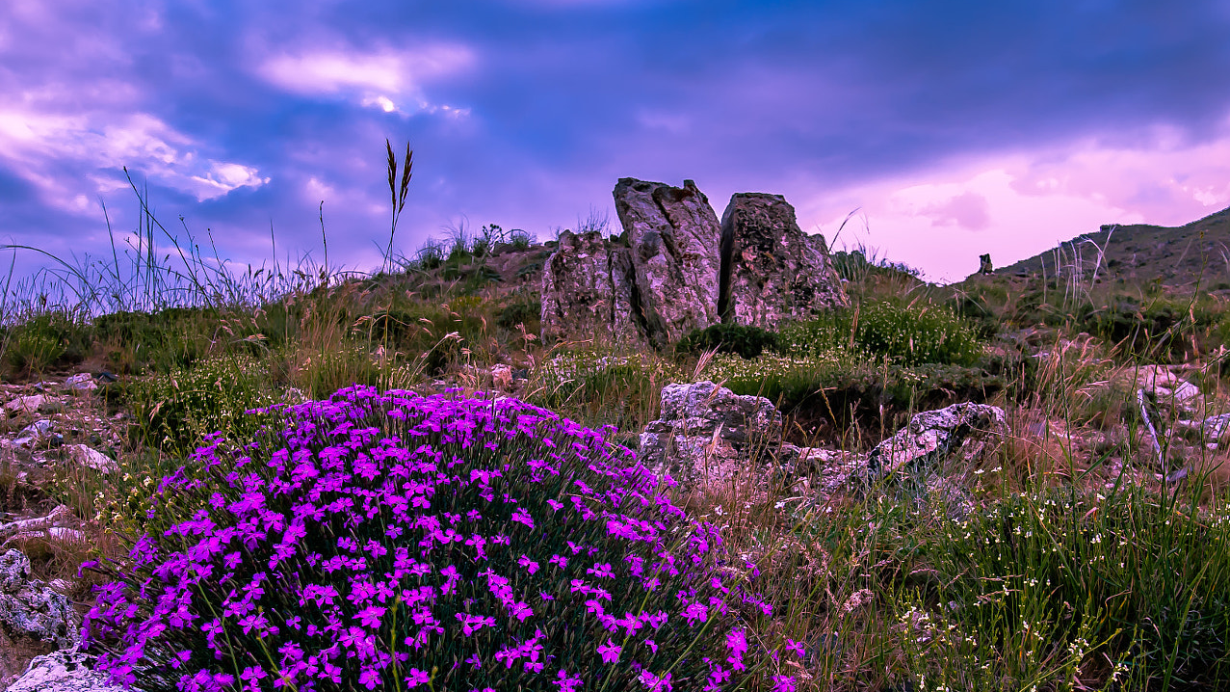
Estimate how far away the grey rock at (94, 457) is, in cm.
507.8
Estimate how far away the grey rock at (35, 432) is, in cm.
602.7
